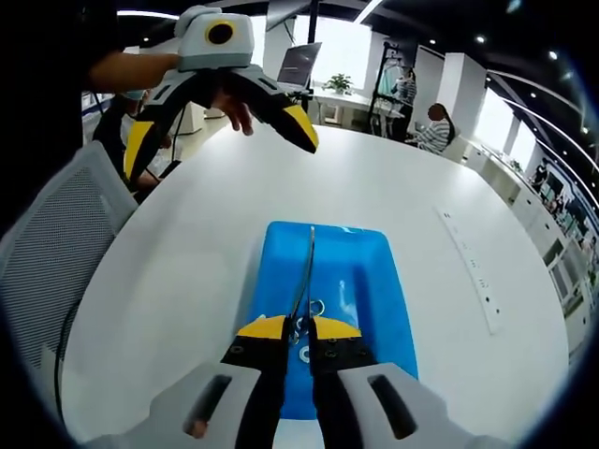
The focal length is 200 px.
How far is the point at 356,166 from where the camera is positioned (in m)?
0.43

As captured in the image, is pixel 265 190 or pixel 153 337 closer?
pixel 153 337

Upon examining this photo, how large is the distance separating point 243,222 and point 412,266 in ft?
0.79

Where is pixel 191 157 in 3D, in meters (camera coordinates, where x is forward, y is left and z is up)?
(0.410, 0.267, 0.174)

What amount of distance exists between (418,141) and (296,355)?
7.095 ft

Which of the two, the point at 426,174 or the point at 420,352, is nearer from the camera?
the point at 420,352

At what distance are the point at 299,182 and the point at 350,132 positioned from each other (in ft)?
1.52

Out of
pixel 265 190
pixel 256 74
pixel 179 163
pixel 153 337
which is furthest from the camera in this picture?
pixel 179 163

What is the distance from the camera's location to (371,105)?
1512 millimetres

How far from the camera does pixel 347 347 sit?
7.4 centimetres

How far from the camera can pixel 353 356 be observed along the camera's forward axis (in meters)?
0.07

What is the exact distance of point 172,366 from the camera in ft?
0.39

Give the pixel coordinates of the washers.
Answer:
(314, 310)

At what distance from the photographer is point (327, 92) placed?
7.613ft

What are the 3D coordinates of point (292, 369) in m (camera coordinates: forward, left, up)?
(0.139, 0.007, -0.120)

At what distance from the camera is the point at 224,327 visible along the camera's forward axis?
160 millimetres

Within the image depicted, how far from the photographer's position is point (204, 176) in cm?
34.6

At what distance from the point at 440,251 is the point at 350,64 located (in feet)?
13.66
